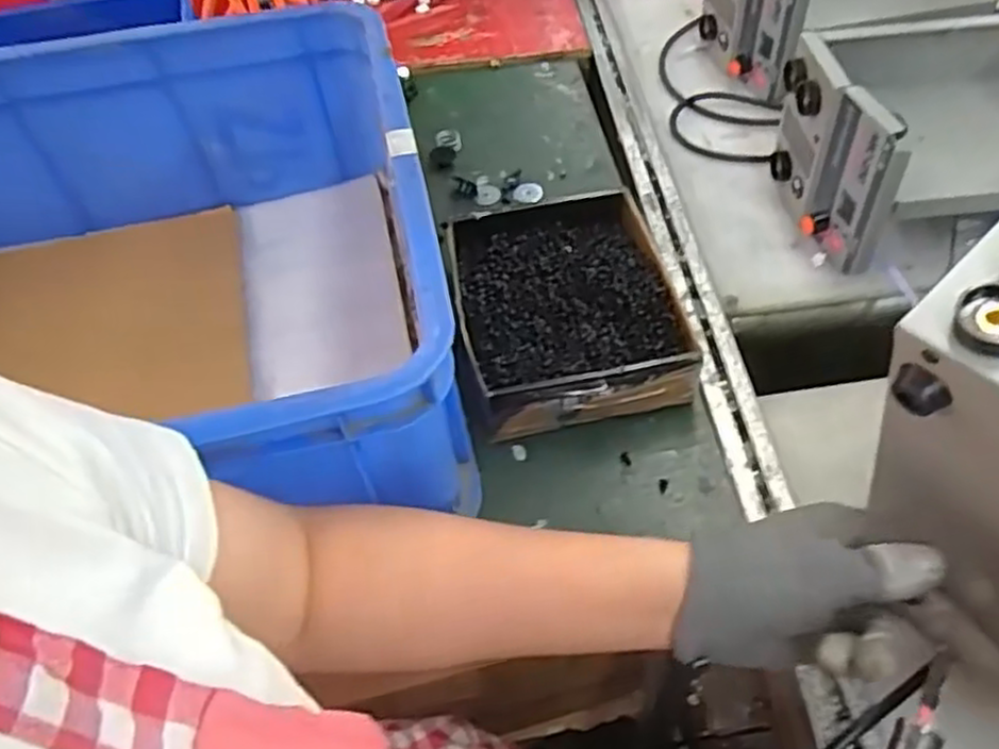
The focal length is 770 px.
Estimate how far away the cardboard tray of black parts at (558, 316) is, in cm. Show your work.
Edges: (459, 370), (687, 321)
True size ≈ 19.5 cm
Apparent size = √((687 − 459)² + (370 − 321)²) = 233 px
Depth = focal length × true size / apparent size = 770 × 19.5 / 233 = 64.4 cm
